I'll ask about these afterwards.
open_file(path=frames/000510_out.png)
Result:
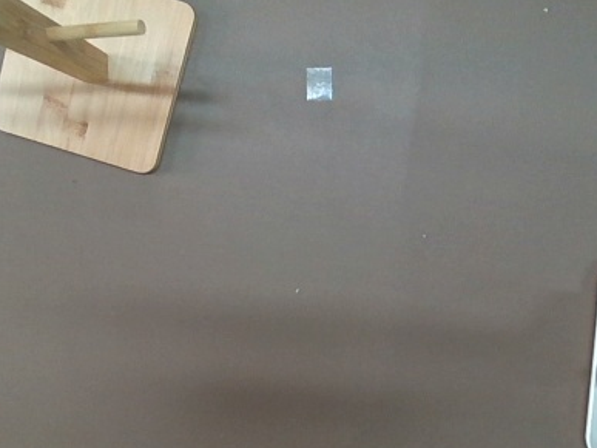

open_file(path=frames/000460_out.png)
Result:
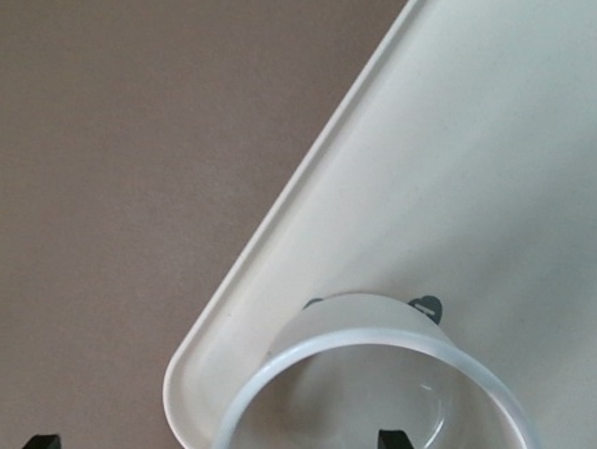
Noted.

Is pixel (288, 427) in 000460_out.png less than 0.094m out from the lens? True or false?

false

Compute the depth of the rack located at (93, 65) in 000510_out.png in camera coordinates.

0.531m

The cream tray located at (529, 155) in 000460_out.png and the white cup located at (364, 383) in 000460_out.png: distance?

0.116m

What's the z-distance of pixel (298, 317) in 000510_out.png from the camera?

0.582m

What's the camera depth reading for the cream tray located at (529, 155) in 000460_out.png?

0.226m

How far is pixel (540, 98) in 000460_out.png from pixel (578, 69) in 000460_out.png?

0.018m

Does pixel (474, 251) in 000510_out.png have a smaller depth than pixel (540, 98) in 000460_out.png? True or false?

false

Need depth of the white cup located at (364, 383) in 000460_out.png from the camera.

0.228m

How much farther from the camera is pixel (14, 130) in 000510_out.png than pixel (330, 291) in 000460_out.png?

0.343m

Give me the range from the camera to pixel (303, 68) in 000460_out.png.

0.232m

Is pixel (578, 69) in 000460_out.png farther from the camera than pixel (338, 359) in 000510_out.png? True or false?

false

